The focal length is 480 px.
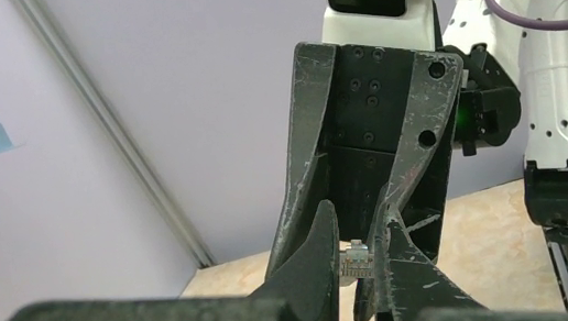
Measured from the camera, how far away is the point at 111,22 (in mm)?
935

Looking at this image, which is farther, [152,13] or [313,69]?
[152,13]

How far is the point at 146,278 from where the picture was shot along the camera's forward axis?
99.2 cm

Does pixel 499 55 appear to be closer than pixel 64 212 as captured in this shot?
Yes

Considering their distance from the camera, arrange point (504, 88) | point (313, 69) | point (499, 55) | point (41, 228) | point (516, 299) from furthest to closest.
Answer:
point (41, 228) → point (516, 299) → point (499, 55) → point (504, 88) → point (313, 69)

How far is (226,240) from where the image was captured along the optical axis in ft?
3.586

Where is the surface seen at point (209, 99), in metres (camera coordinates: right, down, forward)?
(-0.137, -0.117, 0.943)

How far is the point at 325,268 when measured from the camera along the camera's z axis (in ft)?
0.302

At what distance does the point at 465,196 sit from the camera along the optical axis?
2.598 feet

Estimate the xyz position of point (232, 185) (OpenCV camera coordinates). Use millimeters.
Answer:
(-101, 51, 1018)

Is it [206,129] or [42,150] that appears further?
[206,129]

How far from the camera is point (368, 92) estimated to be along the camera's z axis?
22.8 cm

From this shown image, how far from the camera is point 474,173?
33.16 inches

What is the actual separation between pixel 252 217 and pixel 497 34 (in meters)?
0.756

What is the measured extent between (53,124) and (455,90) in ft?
2.881

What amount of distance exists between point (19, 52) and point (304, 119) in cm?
86.8

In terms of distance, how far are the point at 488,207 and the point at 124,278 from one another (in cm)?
67.4

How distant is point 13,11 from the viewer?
948 mm

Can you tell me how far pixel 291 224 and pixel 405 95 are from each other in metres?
0.084

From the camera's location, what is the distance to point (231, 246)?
3.591ft

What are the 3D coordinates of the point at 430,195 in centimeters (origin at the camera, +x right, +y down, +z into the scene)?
(7.0, 1.7, 21.9)

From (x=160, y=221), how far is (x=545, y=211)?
2.653 ft

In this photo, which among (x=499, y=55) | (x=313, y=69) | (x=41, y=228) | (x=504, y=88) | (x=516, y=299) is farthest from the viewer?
(x=41, y=228)
